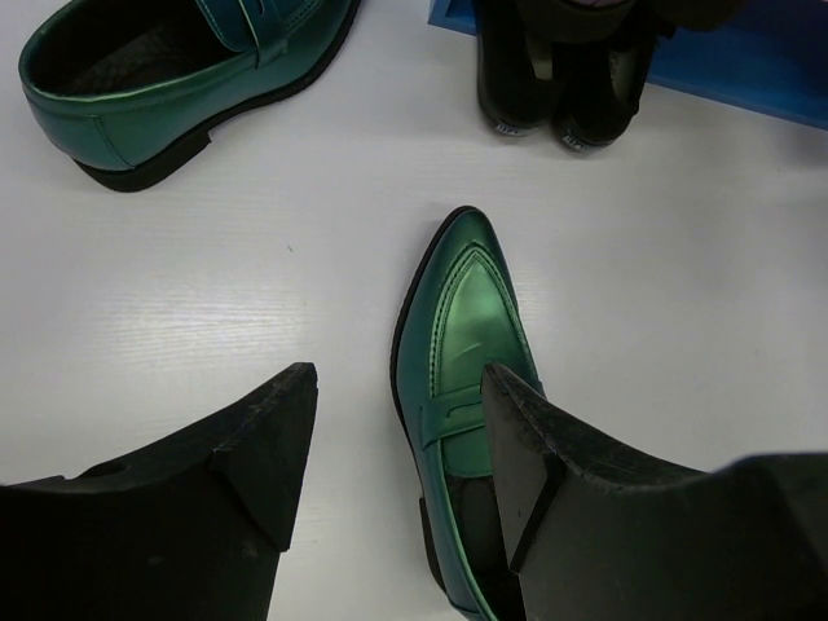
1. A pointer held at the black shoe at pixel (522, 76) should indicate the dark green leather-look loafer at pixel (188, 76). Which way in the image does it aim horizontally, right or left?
left
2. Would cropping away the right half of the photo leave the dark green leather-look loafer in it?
yes
